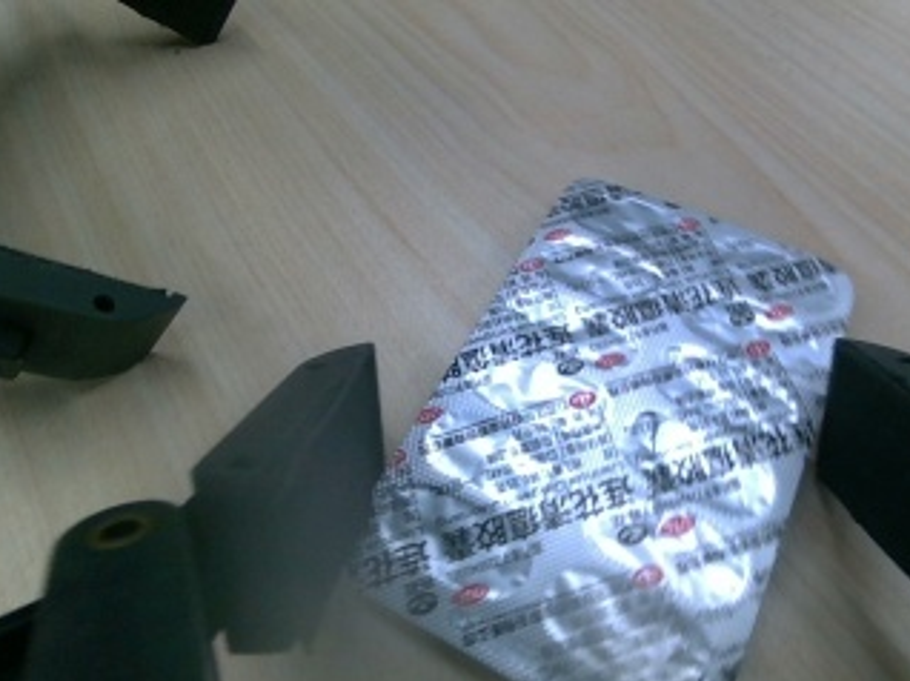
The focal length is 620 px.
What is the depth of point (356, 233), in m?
0.13
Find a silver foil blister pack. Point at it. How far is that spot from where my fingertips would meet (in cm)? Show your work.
Where the fingertips would meet: at (594, 379), depth ≈ 11.2 cm
Silver foil blister pack: at (585, 490), depth ≈ 9.3 cm
Forward = object depth − fingertip depth = 9.3 − 11.2 = -1.9 cm
Right of the fingertips ≈ -0.3 cm
Down from the fingertips ≈ 1.5 cm
Distance = √(forward² + right² + down²) = √((-1.9)² + (-0.3)² + 1.5²) = 2.4 cm
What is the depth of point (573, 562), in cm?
8.8
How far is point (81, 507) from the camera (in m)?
0.10
